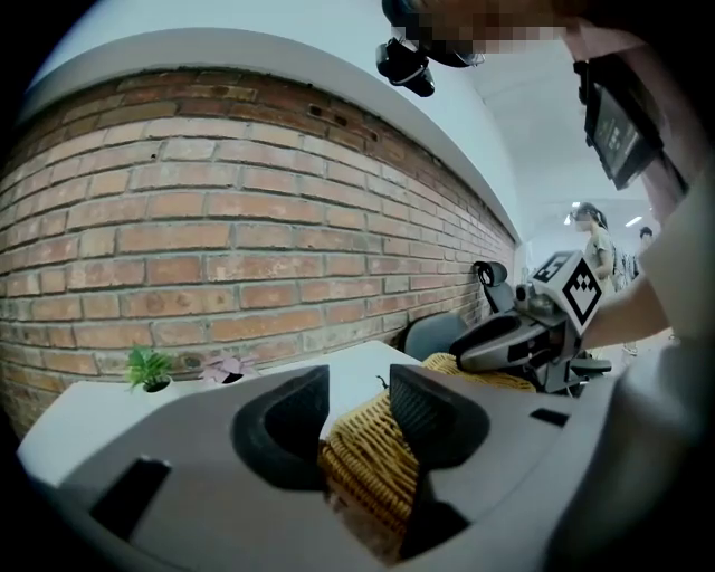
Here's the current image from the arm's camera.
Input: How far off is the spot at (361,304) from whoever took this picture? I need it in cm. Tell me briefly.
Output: Roughly 44.1 cm.
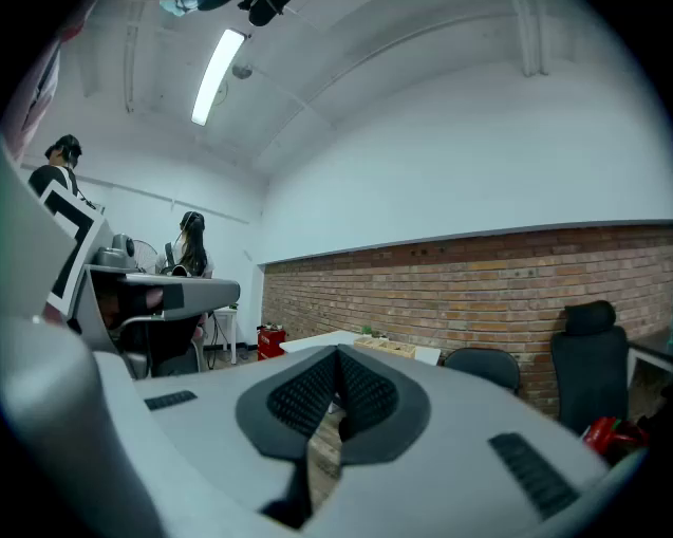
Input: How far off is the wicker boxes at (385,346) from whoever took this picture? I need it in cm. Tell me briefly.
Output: Roughly 77.7 cm.
